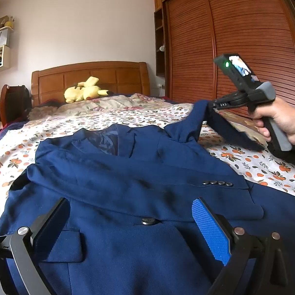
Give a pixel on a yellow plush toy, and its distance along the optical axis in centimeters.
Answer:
[83, 89], 141.6 centimeters

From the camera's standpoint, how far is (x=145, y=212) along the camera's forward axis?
0.618ft

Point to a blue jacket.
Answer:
[132,212]

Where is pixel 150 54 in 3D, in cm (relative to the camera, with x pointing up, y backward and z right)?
(131.4, -184.5, 8.1)

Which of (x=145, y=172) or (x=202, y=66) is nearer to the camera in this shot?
(x=145, y=172)

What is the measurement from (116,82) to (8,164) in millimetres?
1632

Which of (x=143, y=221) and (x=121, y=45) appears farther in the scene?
(x=121, y=45)

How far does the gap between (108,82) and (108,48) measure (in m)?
0.51

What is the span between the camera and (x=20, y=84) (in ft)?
4.09

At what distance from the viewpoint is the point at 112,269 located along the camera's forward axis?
0.11m

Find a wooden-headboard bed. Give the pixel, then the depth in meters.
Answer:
[88,75], 1.542 meters

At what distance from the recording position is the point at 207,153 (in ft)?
1.23

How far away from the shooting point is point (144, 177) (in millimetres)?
284

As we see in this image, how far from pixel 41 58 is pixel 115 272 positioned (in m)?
2.10

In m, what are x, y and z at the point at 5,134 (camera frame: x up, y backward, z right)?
(0.107, -0.645, -0.899)

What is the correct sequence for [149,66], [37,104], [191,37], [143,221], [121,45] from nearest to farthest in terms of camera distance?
[143,221] → [191,37] → [37,104] → [121,45] → [149,66]

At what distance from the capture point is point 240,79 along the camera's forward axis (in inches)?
8.33

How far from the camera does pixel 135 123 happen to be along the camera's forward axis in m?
0.71

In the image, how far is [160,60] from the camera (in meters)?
1.83

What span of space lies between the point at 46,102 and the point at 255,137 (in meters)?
1.75
